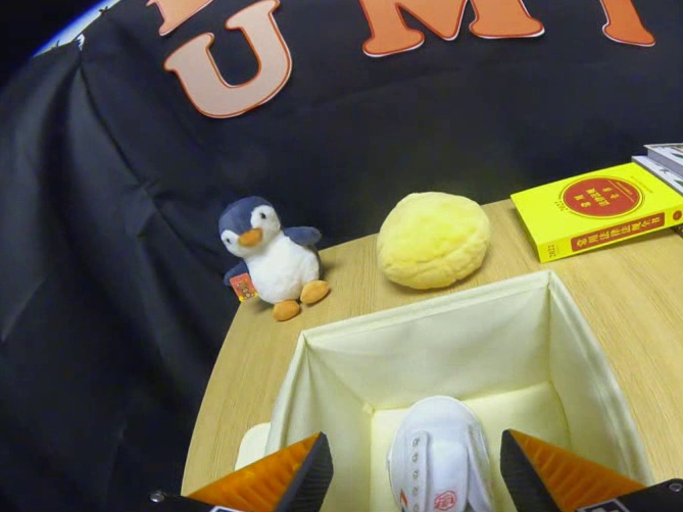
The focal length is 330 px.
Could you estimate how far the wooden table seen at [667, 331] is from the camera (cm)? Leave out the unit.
23.1
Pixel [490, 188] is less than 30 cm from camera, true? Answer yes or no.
No.
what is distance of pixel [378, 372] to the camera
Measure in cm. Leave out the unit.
27.1
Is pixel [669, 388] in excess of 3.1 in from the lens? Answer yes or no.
Yes.
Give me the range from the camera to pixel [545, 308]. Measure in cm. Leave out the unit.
19.6
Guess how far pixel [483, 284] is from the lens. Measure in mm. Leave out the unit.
435
